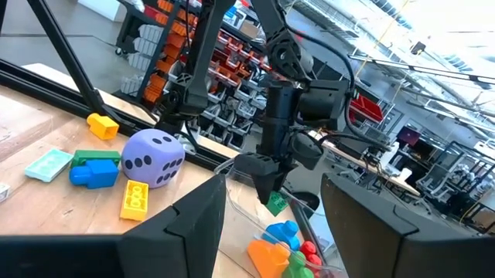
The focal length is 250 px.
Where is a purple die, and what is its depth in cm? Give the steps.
Pixel: (153, 154)
Endpoints: (125, 144), (177, 170)
Span in pixels = sqrt((177 - 125)**2 + (170 - 144)**2) = 58 px
True span ~ 10.0 cm
Depth = focal length * true span / span in pixels = 250 * 10.0 / 58 = 43.1 cm
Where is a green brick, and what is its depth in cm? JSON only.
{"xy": [83, 155], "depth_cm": 37.8}
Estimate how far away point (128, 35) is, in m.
3.476
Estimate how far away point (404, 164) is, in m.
5.249
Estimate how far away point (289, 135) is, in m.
0.413
